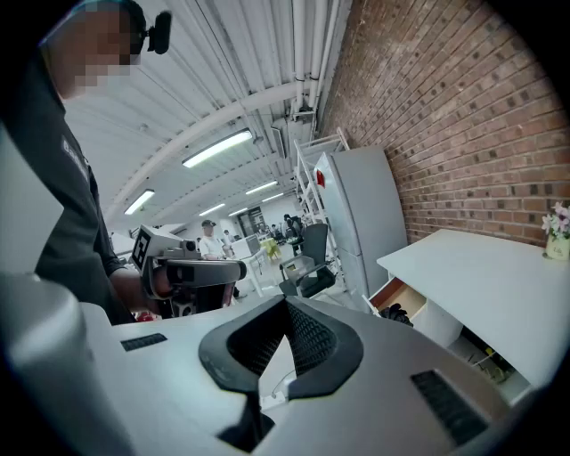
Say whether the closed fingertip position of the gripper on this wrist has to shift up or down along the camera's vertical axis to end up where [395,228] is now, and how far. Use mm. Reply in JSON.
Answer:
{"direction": "up", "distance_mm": 64}

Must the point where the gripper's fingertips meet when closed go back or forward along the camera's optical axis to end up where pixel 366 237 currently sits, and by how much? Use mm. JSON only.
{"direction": "forward", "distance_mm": 872}

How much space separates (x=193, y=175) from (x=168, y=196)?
3.704 ft

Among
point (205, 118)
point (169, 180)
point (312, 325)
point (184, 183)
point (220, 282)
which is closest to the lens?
point (312, 325)

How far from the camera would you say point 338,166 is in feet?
3.05

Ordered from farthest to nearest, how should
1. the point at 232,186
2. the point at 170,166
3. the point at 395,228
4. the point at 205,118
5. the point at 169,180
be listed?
the point at 232,186
the point at 169,180
the point at 170,166
the point at 205,118
the point at 395,228

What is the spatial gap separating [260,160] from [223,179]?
116.7cm

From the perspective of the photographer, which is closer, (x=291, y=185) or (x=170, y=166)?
(x=170, y=166)

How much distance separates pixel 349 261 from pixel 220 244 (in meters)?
1.99

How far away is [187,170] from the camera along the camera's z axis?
245.6cm

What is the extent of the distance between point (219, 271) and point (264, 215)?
4.18 m

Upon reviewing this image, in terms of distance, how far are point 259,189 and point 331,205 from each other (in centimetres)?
343.3

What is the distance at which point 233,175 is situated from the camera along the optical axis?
3.44 metres

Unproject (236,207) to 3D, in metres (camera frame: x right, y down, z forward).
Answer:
(-1.627, -0.752, 4.303)

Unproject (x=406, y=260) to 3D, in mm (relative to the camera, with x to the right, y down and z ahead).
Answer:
(634, 162, 558)

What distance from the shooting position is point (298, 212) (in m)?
4.22

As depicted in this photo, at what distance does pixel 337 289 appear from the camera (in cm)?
170.3

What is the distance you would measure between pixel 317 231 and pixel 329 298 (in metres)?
0.92

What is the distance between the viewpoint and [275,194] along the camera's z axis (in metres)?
4.27

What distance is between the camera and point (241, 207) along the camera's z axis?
14.147 feet

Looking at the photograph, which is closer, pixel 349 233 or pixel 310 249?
pixel 349 233

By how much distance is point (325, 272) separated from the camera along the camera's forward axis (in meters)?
1.25

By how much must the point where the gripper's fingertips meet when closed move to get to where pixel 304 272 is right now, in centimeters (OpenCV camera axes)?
(17.2, 32.1, 104.7)

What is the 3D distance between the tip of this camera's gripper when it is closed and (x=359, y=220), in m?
1.04

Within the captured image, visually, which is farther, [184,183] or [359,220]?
[184,183]

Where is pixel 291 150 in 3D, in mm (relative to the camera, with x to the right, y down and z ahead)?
(143, -1808, 2837)

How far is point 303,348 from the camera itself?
0.08 metres
